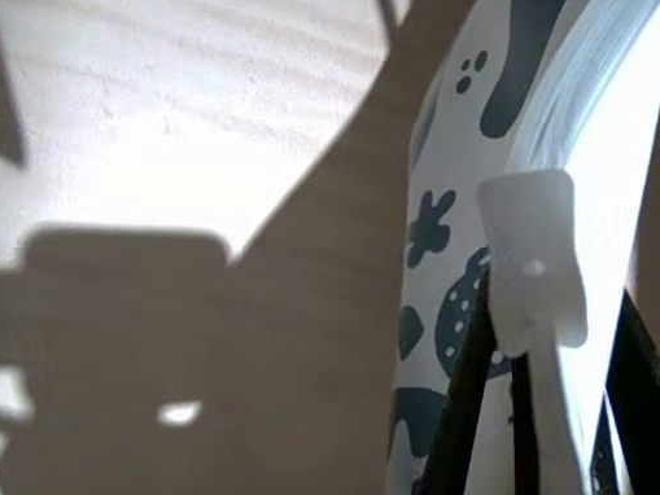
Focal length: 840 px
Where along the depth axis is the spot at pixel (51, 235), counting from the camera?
Approximately 0.242 m.
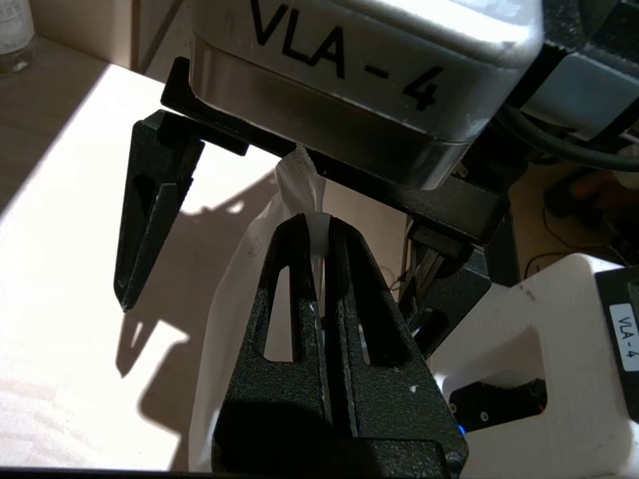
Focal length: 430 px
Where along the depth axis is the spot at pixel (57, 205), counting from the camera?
Approximately 0.265 m.
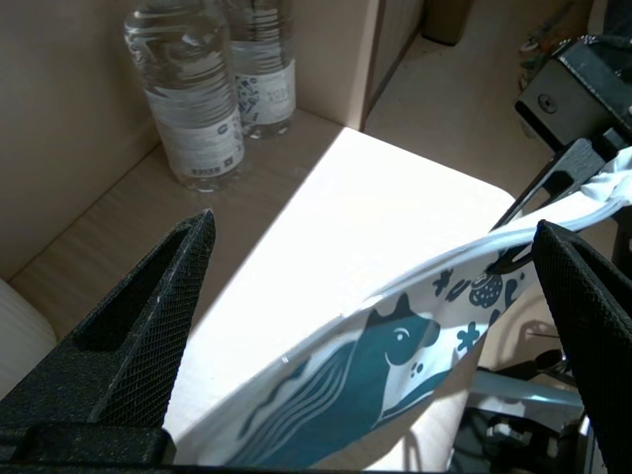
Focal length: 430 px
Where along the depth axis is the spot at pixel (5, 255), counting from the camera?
Approximately 0.339 m.
